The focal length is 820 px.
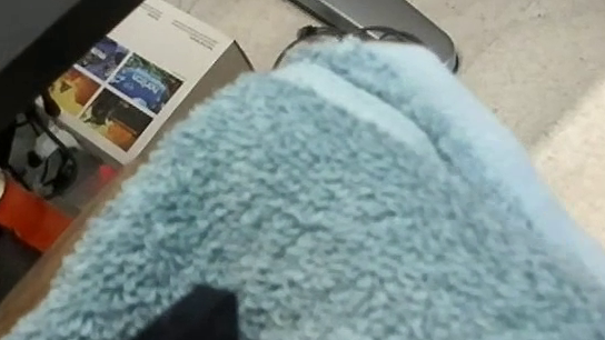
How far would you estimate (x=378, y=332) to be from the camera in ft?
0.421

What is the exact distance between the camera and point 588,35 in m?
0.954

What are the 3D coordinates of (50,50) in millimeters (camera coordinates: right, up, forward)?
(-63, 30, 202)

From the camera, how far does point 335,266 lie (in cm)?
13.4

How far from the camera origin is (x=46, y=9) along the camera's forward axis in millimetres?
202

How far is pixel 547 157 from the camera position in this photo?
35.51 inches

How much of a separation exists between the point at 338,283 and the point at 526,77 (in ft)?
2.841

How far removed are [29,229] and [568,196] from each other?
691 millimetres

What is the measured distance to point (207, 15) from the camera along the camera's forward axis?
1124mm

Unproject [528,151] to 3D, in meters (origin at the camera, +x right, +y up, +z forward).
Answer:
(0.250, 0.020, 0.911)

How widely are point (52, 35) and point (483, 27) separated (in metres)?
0.856

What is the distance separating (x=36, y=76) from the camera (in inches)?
8.00

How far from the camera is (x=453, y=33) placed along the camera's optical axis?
1.003 meters

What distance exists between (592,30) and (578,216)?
23.4 cm
